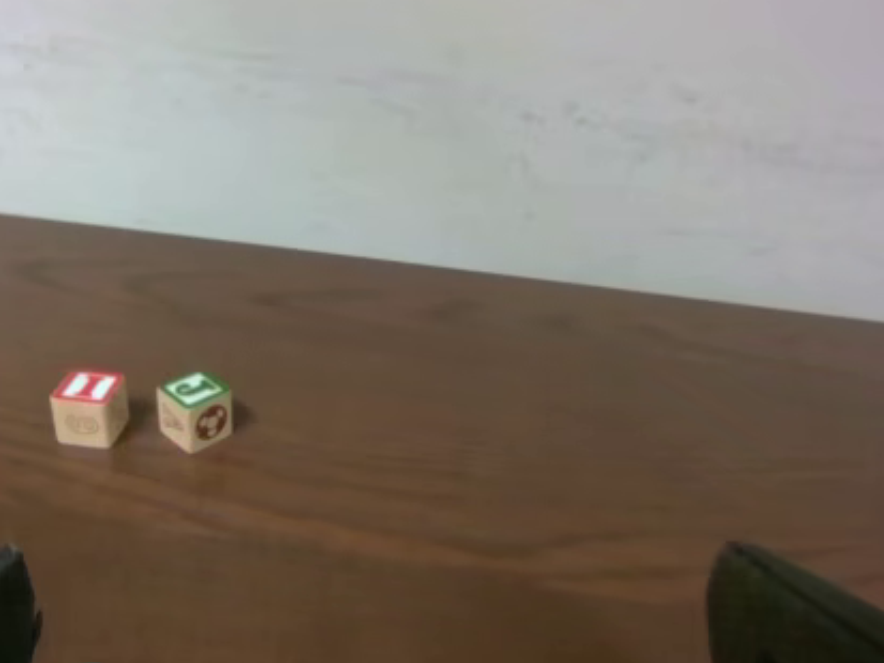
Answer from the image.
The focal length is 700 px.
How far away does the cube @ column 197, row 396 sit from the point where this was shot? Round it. 15 inches
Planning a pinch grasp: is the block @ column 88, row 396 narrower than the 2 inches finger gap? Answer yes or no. yes
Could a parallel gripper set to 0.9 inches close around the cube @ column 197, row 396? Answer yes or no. no
